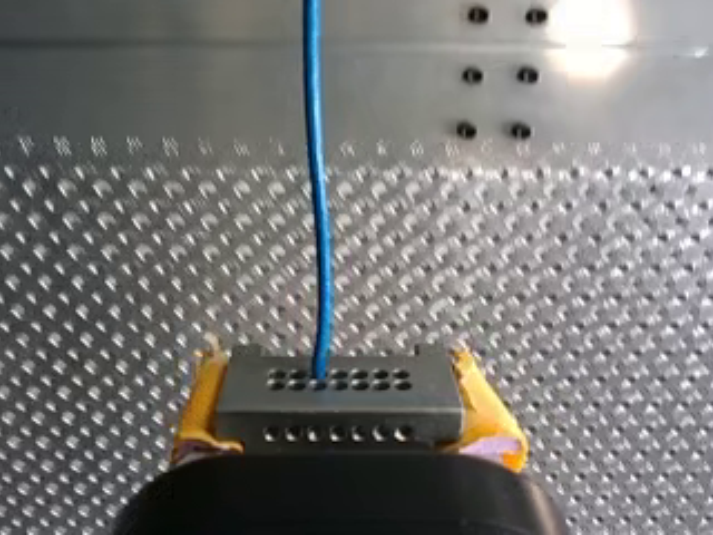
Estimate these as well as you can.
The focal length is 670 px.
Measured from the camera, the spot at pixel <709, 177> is 40.0 centimeters away.
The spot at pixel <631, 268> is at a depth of 41.9 centimeters.
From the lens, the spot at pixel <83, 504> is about 47.0 centimeters away.
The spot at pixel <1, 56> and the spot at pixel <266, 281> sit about 18.9 centimeters from each other.
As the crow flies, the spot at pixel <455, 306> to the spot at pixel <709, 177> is 16.2 centimeters.
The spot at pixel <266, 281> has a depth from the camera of 41.0 centimeters.
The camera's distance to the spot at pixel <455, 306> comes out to 42.3 centimeters.
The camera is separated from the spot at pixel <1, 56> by 35.4 centimeters.
